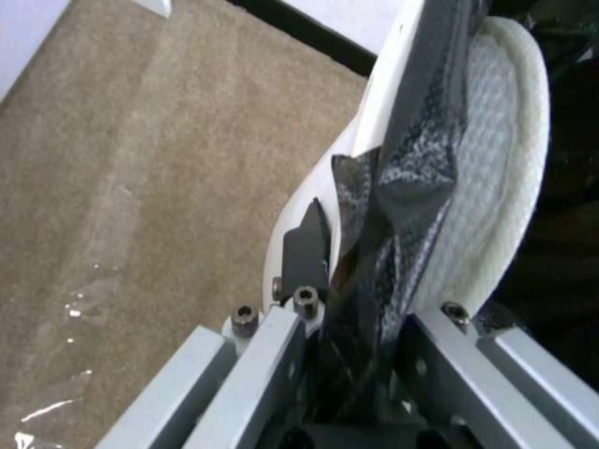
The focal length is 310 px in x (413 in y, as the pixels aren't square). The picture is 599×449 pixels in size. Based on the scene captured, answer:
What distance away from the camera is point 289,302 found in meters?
0.101

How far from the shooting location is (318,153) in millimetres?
625

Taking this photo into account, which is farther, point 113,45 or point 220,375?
point 113,45

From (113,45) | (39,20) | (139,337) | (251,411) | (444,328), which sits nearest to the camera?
(251,411)

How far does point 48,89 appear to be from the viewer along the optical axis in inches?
17.97

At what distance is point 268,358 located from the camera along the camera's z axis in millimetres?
75

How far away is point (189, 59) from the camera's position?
0.582 m

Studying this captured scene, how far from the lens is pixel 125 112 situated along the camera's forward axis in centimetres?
49.3

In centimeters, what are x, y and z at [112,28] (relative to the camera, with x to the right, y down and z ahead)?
(-33.4, -25.9, 53.7)

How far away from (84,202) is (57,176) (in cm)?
4.6

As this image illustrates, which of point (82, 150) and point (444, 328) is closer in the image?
point (444, 328)

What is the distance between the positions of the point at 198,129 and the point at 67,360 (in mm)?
320

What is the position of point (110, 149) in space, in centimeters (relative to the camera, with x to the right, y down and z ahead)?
(-29.0, -8.4, 46.3)

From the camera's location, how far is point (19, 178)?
0.400 metres

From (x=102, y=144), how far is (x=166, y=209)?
0.122 meters

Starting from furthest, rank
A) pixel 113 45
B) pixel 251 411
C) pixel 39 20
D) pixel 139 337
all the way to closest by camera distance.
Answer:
pixel 113 45 > pixel 39 20 > pixel 139 337 > pixel 251 411

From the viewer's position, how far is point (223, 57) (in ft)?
2.031

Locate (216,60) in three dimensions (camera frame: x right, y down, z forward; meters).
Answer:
(-0.167, -0.243, 0.607)

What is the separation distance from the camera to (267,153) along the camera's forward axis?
0.576 metres

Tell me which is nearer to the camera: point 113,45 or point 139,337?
point 139,337

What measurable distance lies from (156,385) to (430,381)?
69mm

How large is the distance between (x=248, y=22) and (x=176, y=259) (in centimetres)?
44.9

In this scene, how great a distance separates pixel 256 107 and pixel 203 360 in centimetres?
56.9
